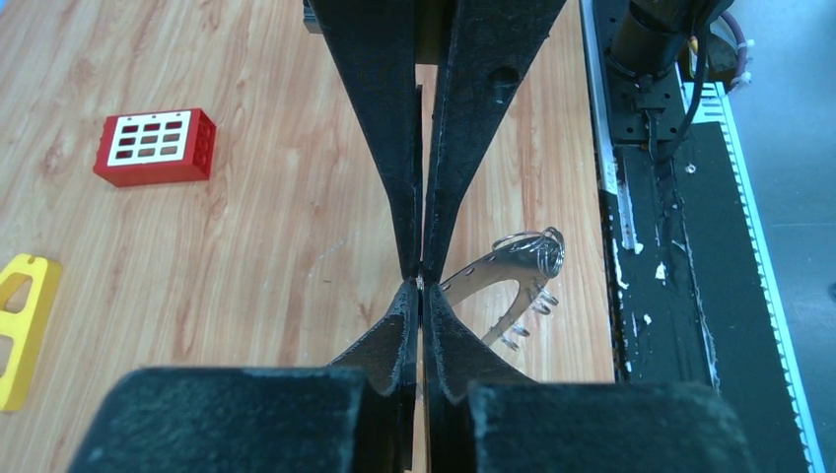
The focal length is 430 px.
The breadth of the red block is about 2.6 inches.
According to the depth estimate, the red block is 15.7 inches from the camera.
